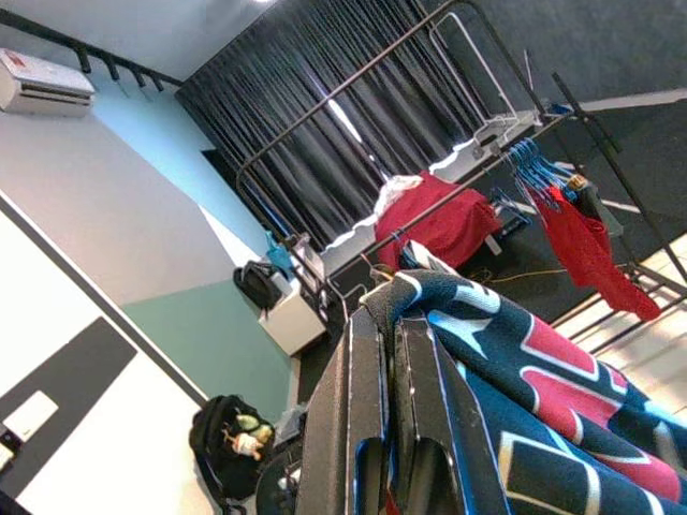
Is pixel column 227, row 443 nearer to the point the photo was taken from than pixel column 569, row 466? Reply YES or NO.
NO
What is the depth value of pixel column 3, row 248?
1371 mm
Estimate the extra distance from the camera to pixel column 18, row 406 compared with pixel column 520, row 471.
1009 mm
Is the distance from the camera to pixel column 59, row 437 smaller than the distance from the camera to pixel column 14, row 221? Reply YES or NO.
YES
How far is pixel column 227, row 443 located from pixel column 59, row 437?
473 mm
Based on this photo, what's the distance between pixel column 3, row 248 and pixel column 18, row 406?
547 mm
